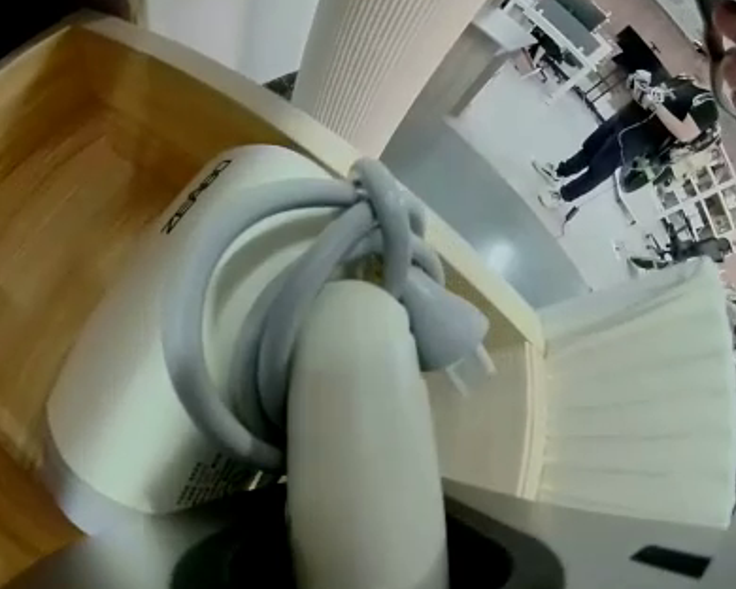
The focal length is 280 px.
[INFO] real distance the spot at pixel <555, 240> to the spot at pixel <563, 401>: 1.875 m
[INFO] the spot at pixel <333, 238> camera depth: 0.082 m
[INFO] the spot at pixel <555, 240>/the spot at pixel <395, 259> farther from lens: the spot at pixel <555, 240>
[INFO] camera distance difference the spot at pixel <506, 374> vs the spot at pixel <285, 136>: 0.021 m
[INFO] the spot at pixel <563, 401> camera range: 0.097 m
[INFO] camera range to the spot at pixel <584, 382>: 0.093 m
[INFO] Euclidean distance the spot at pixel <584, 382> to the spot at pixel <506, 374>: 0.032 m
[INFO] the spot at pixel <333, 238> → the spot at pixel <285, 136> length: 0.044 m
